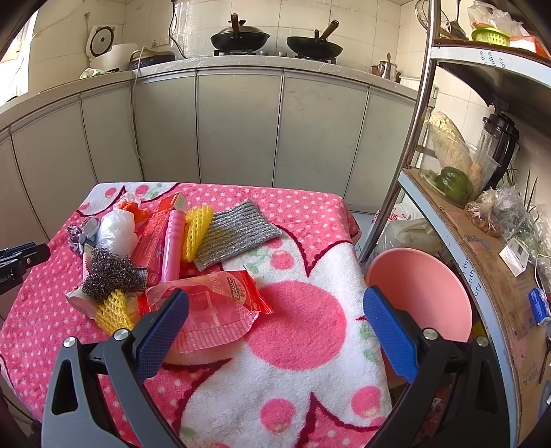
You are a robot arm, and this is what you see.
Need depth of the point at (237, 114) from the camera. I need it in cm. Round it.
The camera sees the point at (237, 114) at a depth of 90 centimeters.
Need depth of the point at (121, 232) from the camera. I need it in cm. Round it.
The camera sees the point at (121, 232) at a depth of 21 centimeters.
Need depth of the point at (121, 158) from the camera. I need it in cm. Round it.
The camera sees the point at (121, 158) at a depth of 86 centimeters.
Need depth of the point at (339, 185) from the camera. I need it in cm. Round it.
The camera sees the point at (339, 185) at a depth of 111 centimeters.
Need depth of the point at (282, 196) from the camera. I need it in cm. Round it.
The camera sees the point at (282, 196) at a depth of 37 centimeters.
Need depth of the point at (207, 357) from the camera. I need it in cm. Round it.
The camera sees the point at (207, 357) at a depth of 17 centimeters.
